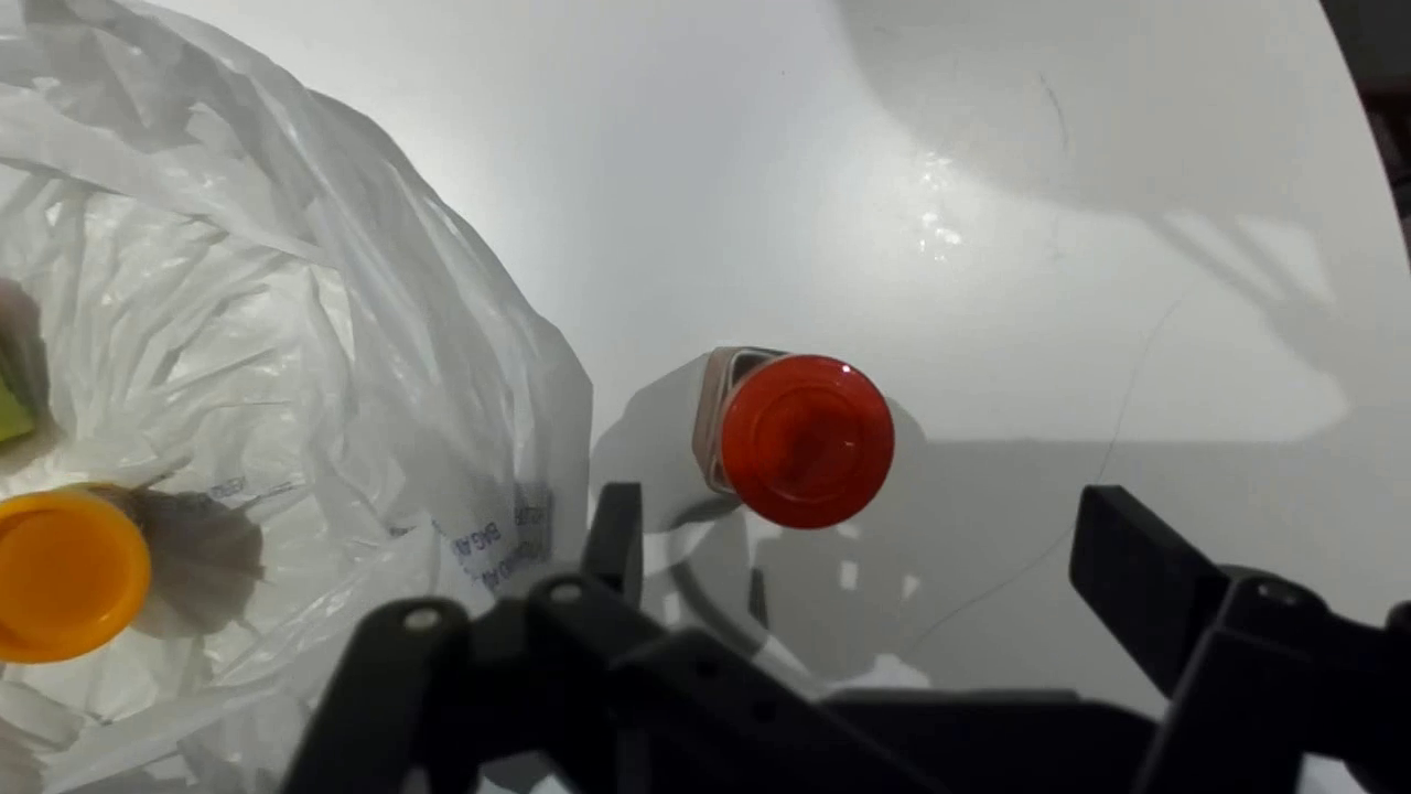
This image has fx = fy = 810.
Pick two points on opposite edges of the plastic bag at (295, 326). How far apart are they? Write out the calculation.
Physical size ≈ 19.9 cm
Edge pixels: (295, 82), (295, 733)
Size in the image = 733 − 82 = 651 px
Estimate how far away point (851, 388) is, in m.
0.200
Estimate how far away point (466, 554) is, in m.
0.246
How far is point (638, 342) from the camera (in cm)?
30.4
